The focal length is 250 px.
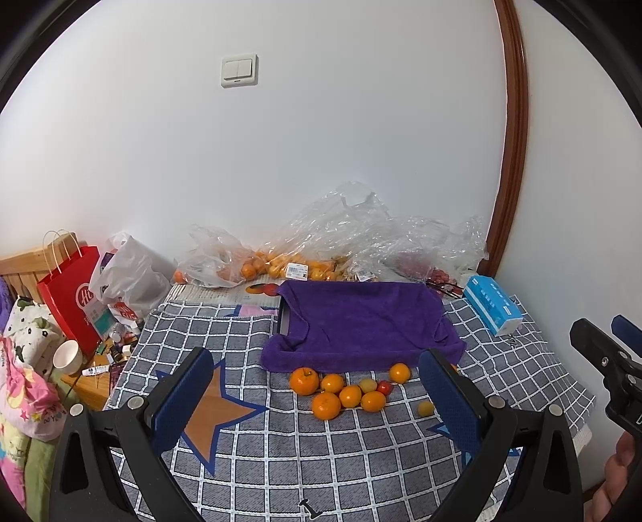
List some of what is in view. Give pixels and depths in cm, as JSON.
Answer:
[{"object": "purple towel-lined tray", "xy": [361, 321], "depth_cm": 47.9}, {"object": "grey checked cloth", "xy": [281, 462], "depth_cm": 24.2}]

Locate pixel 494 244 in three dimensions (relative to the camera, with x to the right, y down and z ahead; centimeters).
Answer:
(59.4, -11.4, 66.7)

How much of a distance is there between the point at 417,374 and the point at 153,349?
0.473 m

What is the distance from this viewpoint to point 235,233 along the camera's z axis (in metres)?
0.632

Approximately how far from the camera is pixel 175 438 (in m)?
0.064

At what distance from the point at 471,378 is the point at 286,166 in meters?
0.600

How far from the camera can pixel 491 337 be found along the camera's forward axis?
1.409 ft

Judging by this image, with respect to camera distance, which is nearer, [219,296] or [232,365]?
[232,365]

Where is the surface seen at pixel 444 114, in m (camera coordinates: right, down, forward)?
(0.342, -0.440, 0.489)

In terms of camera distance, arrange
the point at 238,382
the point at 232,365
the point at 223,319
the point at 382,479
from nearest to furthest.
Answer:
the point at 382,479 < the point at 238,382 < the point at 232,365 < the point at 223,319

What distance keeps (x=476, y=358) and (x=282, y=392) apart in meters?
0.365

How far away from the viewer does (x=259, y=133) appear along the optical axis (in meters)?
0.504

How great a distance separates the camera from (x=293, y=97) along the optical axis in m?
0.463

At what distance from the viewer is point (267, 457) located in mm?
246

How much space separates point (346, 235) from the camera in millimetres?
590

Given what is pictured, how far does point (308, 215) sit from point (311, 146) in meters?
0.173

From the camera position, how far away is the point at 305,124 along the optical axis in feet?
1.645

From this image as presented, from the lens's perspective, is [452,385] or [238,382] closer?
[452,385]
